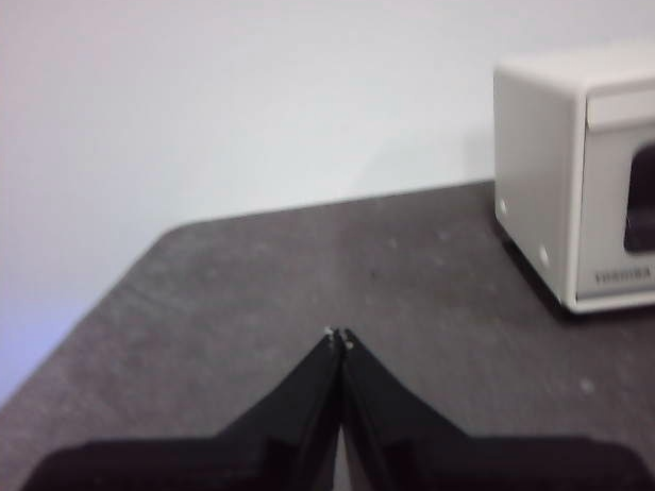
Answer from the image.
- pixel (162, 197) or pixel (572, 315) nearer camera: pixel (572, 315)
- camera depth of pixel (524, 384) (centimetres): 35.8
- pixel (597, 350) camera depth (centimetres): 37.6
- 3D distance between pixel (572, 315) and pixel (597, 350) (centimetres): 5.1
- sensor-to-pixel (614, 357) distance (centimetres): 36.5
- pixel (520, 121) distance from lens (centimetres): 42.7
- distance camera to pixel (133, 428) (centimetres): 38.9
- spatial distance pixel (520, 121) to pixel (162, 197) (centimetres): 58.6
